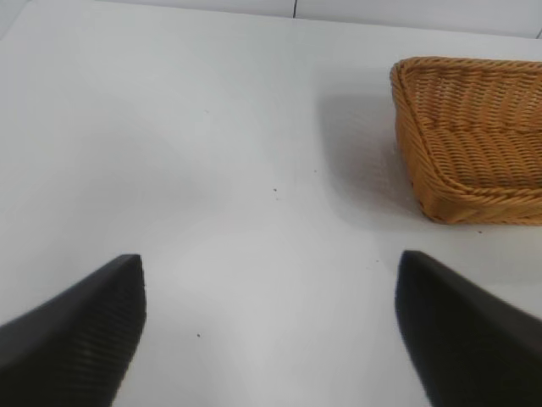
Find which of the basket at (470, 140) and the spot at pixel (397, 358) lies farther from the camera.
The more distant is the basket at (470, 140).
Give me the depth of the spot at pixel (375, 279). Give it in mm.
Maybe 404 millimeters.
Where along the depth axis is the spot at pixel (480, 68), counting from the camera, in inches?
About 19.2 inches.
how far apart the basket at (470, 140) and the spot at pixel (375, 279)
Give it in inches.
The distance is about 8.5 inches.
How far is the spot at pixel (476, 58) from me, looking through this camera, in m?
0.649 meters from the camera.
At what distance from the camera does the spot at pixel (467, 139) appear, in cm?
About 50.6 centimeters from the camera.
